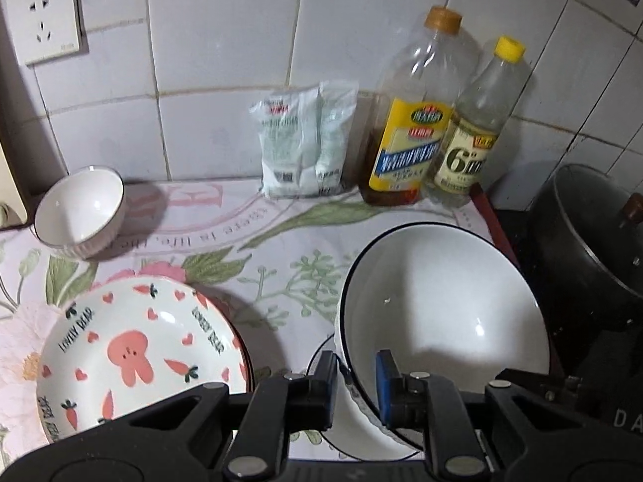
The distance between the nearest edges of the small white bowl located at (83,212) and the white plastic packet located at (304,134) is 15.6 centimetres.
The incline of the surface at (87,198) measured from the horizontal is 53°.
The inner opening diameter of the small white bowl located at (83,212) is 10.9 centimetres.
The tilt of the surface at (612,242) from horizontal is 87°.
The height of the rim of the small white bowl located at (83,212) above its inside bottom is 5.0 centimetres.
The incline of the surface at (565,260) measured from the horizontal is 88°.
